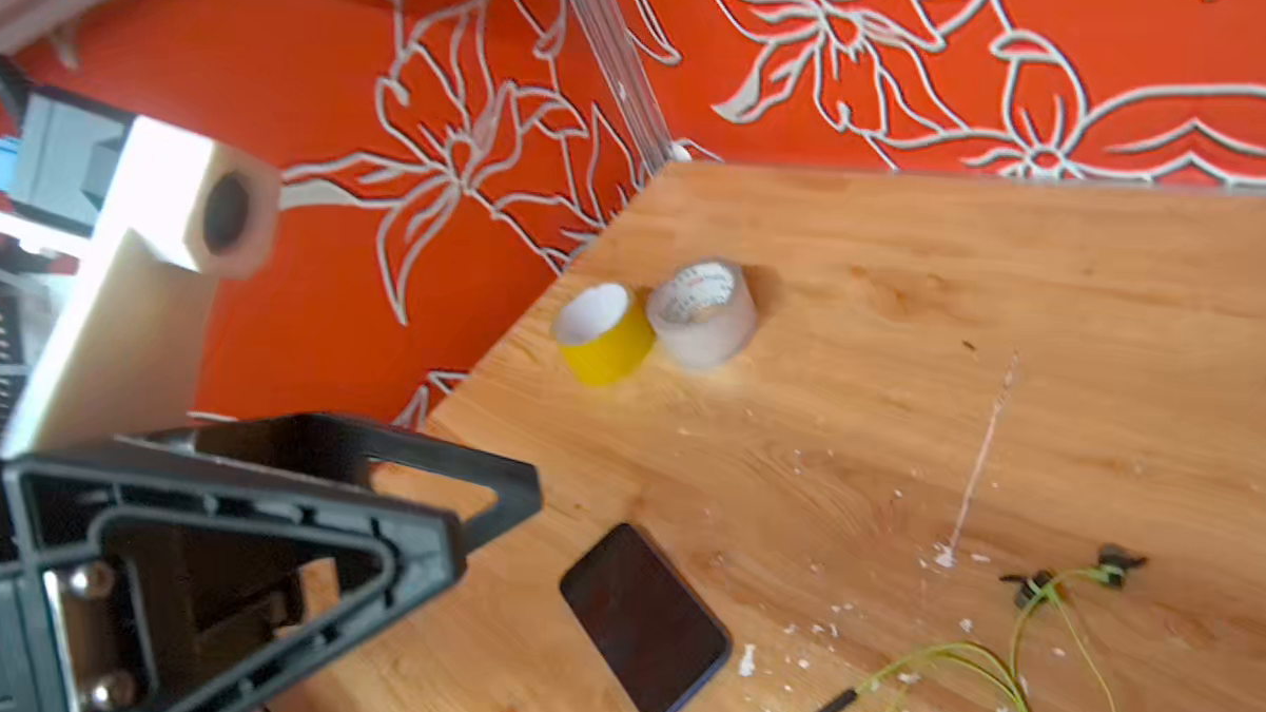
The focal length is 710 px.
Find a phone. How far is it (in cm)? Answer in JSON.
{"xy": [661, 640], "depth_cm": 48.0}
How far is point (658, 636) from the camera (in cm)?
48.2
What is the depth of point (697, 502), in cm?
54.9
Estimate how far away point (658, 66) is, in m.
0.89
